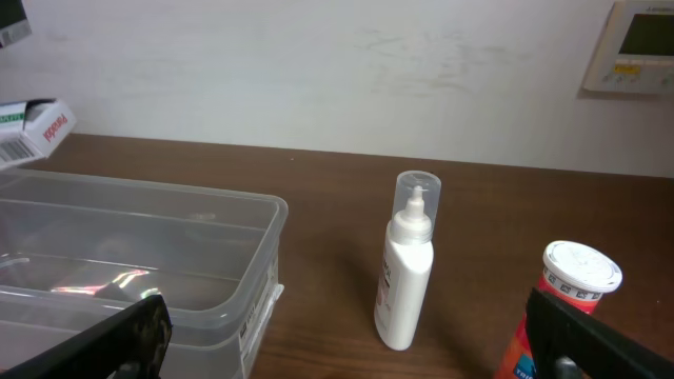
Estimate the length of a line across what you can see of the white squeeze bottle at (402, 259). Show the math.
Actual size ≈ 3.4 cm
Endpoints: (383, 257), (431, 264)
Size in the image = √((431 - 383)² + (264 - 257)²) = 49 px
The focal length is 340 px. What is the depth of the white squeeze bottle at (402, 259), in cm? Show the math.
Depth = focal length · actual size / size in the image = 340 · 3.4 / 49 = 23.6 cm
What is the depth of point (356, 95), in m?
0.582
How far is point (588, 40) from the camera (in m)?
0.509
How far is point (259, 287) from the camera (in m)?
0.239
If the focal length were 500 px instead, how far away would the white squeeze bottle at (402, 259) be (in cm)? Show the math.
Depth = focal length · actual size / size in the image = 500 · 3.4 / 49 = 34.7 cm
